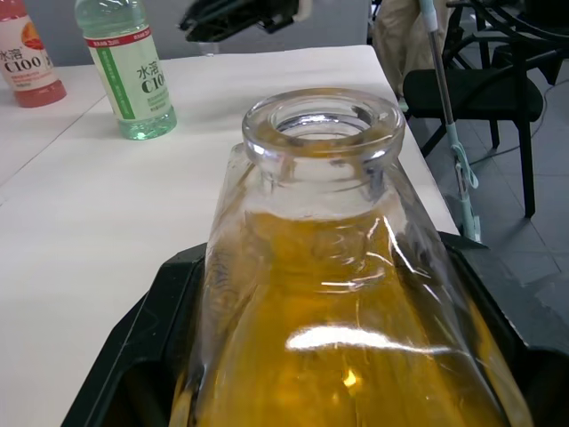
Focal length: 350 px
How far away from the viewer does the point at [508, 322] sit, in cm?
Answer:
It's 5.9 cm away.
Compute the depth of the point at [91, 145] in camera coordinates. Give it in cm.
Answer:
Its depth is about 37.9 cm.
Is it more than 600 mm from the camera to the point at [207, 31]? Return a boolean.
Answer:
false
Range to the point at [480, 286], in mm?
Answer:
That's 66 mm.
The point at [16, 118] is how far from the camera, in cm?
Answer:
Roughly 45.8 cm from the viewpoint.
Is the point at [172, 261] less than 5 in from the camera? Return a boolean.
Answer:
true
